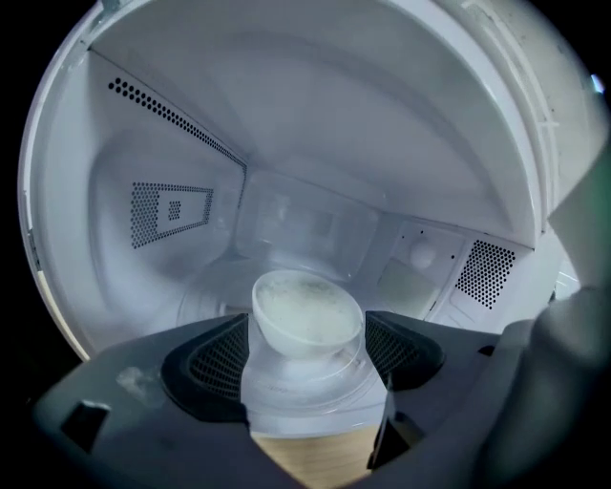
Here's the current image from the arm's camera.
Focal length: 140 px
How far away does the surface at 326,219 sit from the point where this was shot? 10.7 inches from the camera.
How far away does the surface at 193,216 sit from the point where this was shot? 5.9 inches from the camera.
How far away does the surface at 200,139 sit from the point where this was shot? 4.2 inches from the camera.
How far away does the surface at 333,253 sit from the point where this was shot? 11.5 inches from the camera.
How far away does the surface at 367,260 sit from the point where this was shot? 11.4 inches from the camera.
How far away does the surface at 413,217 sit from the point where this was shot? 7.9 inches from the camera.
